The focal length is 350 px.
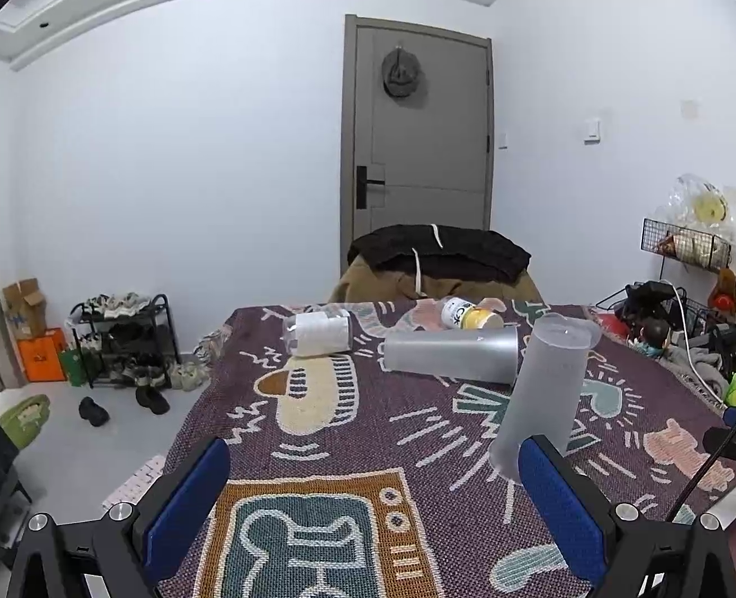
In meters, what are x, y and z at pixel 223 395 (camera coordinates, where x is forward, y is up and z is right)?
(0.391, -0.115, -0.179)

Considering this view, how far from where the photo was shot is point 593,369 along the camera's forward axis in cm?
50.1

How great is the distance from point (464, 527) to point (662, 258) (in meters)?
1.103

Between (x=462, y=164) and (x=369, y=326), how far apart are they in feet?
5.228

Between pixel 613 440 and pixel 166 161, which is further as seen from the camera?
pixel 166 161

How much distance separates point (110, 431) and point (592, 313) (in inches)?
80.31

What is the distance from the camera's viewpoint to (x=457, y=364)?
1.510 feet

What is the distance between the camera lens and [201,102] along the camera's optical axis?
1525 mm

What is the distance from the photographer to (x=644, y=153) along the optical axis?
2.716 feet

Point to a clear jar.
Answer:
[318,333]

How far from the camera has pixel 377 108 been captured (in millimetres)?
1712

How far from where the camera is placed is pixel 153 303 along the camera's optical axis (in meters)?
1.668

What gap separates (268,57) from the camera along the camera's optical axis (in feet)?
4.978

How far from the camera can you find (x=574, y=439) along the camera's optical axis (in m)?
0.338

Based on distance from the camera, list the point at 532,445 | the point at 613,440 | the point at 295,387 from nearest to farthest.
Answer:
the point at 532,445 < the point at 613,440 < the point at 295,387

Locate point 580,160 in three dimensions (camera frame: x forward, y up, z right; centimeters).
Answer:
(117.3, 60.7, 87.7)

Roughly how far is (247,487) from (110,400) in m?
1.912

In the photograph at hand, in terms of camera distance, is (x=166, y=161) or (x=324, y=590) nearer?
(x=324, y=590)
